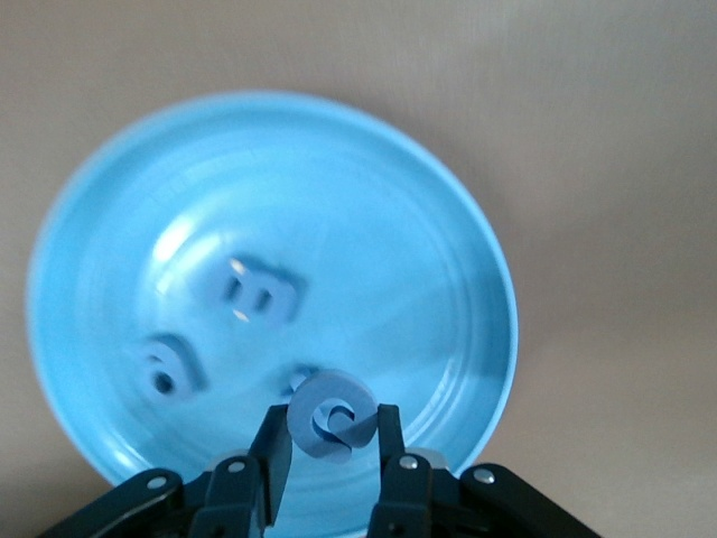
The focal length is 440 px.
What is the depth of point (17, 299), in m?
0.20
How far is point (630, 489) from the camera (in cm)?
22.7
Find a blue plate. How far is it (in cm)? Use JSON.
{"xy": [472, 259], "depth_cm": 17.7}
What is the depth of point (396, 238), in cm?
18.4
